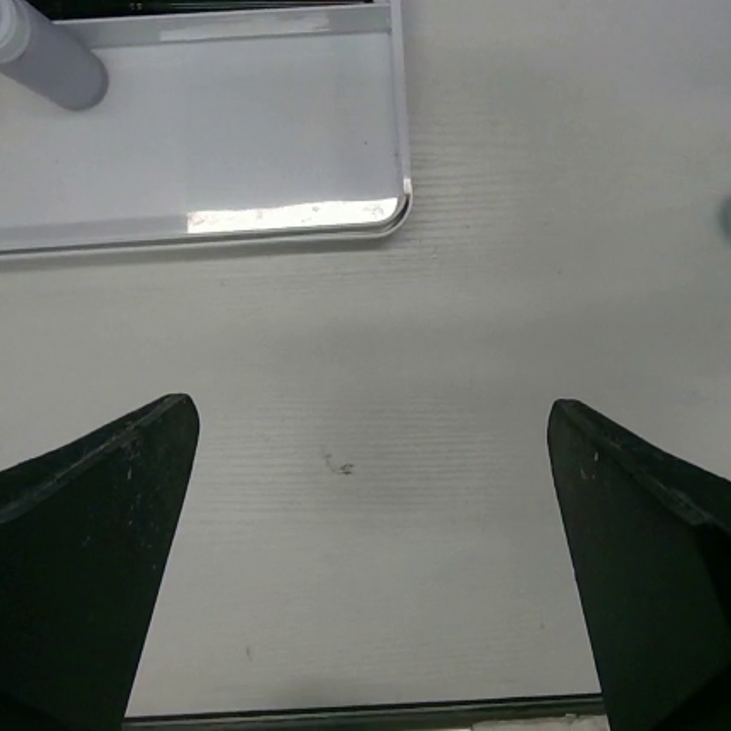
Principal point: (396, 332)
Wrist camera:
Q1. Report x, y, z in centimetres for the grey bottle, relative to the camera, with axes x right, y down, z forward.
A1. (-14.8, -11.4, 26.0)

